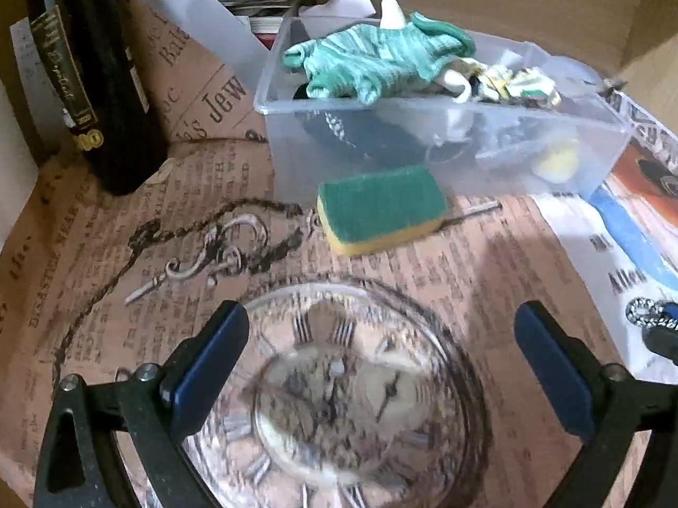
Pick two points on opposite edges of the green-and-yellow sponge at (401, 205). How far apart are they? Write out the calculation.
Real size: about 6.7 cm
Edges: (321, 224), (445, 196)
Size in the image = sqrt((445 - 321)^2 + (224 - 196)^2) = 127 px
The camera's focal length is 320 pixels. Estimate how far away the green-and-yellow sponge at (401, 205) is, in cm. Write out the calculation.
Distance = focal length * real size / size in the image = 320 * 6.7 / 127 = 16.9 cm
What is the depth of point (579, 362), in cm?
6.7
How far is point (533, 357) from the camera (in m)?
0.088
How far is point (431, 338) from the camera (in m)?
0.144
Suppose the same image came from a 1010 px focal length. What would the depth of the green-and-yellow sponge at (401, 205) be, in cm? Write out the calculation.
Distance = focal length * real size / size in the image = 1010 * 6.7 / 127 = 53.3 cm
